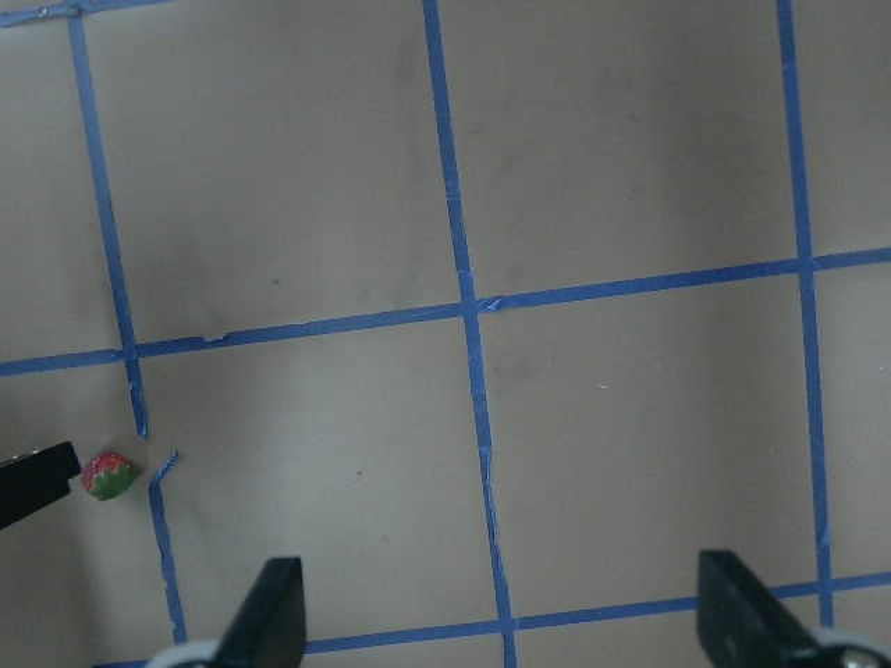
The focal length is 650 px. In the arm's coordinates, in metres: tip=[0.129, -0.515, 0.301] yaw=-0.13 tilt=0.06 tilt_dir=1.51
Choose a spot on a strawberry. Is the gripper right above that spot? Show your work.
Strawberry: pixel (109, 473)
Going straight down, the gripper lands at: (471, 399)
Offset right in the picture: about -0.248 m
Offset up in the picture: about -0.042 m
Picture right, in the arm's axes = (cos(yaw), sin(yaw)) = (cos(-0.13), sin(-0.13)) = (0.992, -0.130)
Picture up, in the arm's axes = (-sin(yaw), cos(yaw)) = (0.130, 0.992)
Move = offset right * picture right + offset up * picture up = -0.248 * (0.992, -0.130) + (-0.042) * (0.130, 0.992) = (-0.251, -0.009) m
Goal = tip + move = (0.129, -0.515) + (-0.251, -0.009) = (-0.122, -0.524) m
Distance to move = sqrt((-0.251)^2 + (-0.009)^2) = 0.251 m
Lined up (within 0.02 m)? 0.251 >= 0.02, so no
